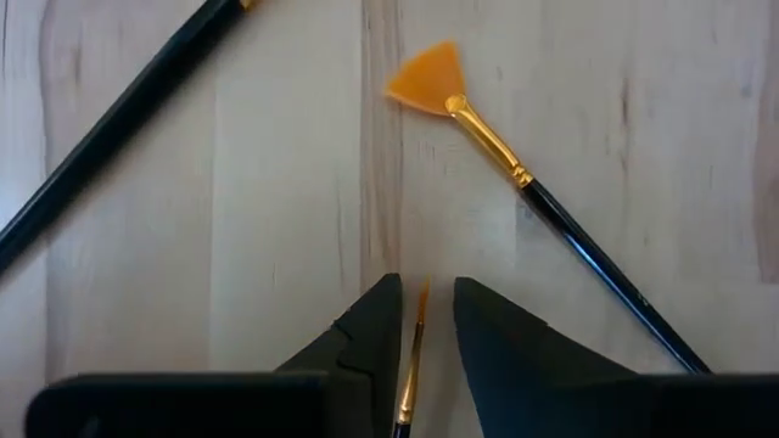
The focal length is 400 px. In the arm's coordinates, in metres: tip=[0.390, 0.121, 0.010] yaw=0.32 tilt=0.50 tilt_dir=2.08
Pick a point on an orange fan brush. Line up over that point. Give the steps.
Orange fan brush: at (429, 79)
Spot straight below the gripper: (429, 291)
Gap right in the image ~ 0.001 m
Gap up in the image ~ 0.058 m
Image right, in the arm's axes = (cos(yaw), sin(yaw)) = (cos(0.32), sin(0.32)) = (0.949, 0.315)
Image up, in the arm's axes = (-sin(yaw), cos(yaw)) = (-0.315, 0.949)
Move = gap right * image right + gap up * image up = 0.001 * (0.949, 0.315) + 0.058 * (-0.315, 0.949) = (-0.017, 0.055) m
New position = tip + move = (0.390, 0.121) + (-0.017, 0.055) = (0.373, 0.176) m
Length of the move = sqrt((-0.017)**2 + 0.055**2) = 0.058 m
Lined up before the move (within 0.02 m)? 0.058 >= 0.02, so no
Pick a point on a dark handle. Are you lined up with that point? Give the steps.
Dark handle: at (110, 128)
Spot straight below the gripper: (429, 291)
Gap right in the image ~ -0.089 m
Gap up in the image ~ 0.046 m
Image right, in the arm's axes = (cos(yaw), sin(yaw)) = (cos(0.32), sin(0.32)) = (0.949, 0.315)
Image up, in the arm's axes = (-sin(yaw), cos(yaw)) = (-0.315, 0.949)
Move = gap right * image right + gap up * image up = -0.089 * (0.949, 0.315) + 0.046 * (-0.315, 0.949) = (-0.099, 0.016) m
New position = tip + move = (0.390, 0.121) + (-0.099, 0.016) = (0.291, 0.137) m
Length of the move = sqrt((-0.099)**2 + 0.016**2) = 0.100 m
Lined up (within 0.02 m)? 0.100 >= 0.02, so no
